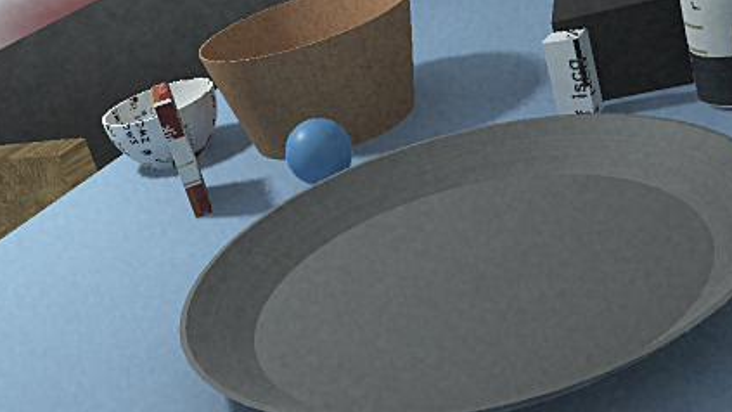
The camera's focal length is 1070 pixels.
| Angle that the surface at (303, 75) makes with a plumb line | 12 degrees |
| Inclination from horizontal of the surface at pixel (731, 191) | 38 degrees |
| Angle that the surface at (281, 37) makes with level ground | 78 degrees |
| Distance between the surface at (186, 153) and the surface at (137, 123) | 107 millimeters |
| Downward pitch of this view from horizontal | 23 degrees |
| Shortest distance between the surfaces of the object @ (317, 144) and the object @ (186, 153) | 58 millimeters |
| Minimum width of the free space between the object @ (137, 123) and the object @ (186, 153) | 46 millimeters |
